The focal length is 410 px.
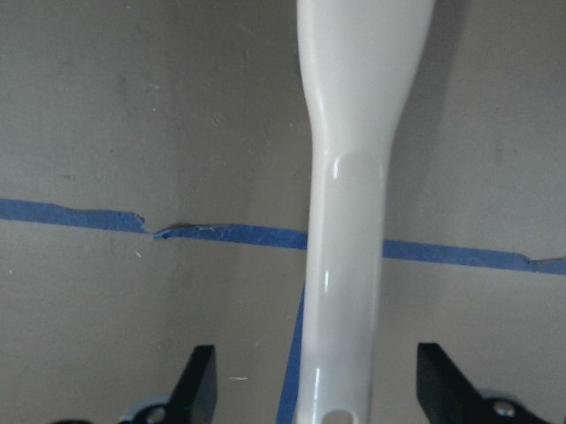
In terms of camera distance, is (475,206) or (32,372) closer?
(475,206)

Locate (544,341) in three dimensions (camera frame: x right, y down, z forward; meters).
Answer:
(0.145, 0.072, 0.228)

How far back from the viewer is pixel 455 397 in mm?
127

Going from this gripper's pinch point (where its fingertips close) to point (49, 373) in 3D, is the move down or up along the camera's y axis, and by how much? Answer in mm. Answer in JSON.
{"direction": "down", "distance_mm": 27}

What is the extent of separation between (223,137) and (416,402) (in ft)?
0.625

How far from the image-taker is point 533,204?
19.3cm

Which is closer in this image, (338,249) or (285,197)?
(338,249)

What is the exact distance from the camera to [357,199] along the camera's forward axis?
0.132 meters

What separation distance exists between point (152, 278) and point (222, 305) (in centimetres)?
3.6

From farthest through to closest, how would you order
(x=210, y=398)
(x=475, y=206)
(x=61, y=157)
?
(x=475, y=206)
(x=61, y=157)
(x=210, y=398)

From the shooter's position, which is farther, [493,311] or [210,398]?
[493,311]

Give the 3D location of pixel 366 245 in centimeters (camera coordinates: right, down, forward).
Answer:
(2.8, 1.1, 13.9)

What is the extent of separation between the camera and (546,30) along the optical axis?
6.37 inches

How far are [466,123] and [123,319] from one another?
0.186 meters

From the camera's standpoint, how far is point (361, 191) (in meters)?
0.131

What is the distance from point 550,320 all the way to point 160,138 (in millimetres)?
222

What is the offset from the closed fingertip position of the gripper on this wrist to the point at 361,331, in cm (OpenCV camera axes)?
(1.6, -1.4, -0.9)

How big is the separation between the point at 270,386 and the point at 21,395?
135 mm

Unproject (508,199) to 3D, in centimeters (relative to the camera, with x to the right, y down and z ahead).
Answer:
(10.4, -0.7, 19.1)

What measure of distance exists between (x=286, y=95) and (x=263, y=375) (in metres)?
0.150

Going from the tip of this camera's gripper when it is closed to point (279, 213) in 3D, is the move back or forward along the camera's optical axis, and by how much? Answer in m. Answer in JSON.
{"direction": "forward", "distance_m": 0.027}

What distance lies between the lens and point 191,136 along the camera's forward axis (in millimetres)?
171

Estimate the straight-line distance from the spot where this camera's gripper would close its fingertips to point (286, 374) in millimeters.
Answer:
74

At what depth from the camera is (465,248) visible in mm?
201

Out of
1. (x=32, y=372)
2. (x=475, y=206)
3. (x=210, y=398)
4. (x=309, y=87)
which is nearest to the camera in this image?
(x=309, y=87)

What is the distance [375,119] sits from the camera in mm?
123

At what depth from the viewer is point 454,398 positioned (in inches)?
5.00
